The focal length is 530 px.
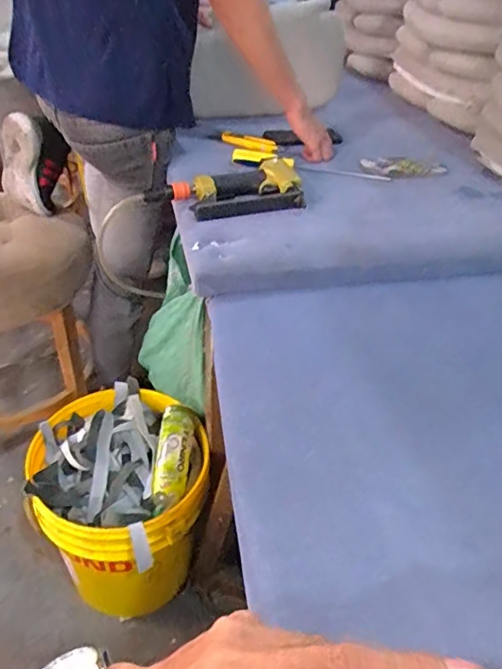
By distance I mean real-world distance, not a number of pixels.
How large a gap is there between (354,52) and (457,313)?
1.096m

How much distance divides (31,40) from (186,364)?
0.582 m

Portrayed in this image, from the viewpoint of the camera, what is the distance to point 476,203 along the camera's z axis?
90.7cm

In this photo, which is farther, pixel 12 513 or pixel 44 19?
pixel 12 513

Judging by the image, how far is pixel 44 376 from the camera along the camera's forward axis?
1.730 metres

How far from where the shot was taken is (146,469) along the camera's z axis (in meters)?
0.969

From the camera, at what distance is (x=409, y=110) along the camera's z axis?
126.4 centimetres

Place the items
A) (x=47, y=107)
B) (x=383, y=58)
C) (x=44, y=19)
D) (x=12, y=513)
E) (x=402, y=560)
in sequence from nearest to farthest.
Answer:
(x=402, y=560), (x=44, y=19), (x=47, y=107), (x=12, y=513), (x=383, y=58)

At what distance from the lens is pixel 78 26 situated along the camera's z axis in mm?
780

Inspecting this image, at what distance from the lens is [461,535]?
0.476 metres

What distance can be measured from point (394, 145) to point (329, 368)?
669mm

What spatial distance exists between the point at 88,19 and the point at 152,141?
8.00 inches

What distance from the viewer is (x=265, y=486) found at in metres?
0.511

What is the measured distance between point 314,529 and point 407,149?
2.824 ft

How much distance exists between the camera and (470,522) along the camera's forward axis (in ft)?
1.591

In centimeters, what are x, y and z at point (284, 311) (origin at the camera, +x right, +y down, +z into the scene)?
(4.4, -3.0, 69.5)

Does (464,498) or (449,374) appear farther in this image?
(449,374)

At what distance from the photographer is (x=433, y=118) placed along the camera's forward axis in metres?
1.255

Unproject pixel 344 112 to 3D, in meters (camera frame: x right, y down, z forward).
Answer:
(0.208, -0.495, 1.188)

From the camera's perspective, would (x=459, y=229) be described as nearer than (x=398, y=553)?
No

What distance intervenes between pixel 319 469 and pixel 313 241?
36.7 centimetres

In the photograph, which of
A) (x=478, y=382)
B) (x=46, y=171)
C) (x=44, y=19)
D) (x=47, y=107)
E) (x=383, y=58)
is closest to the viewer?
(x=478, y=382)

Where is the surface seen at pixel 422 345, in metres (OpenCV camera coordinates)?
(0.212, 0.014, 0.657)
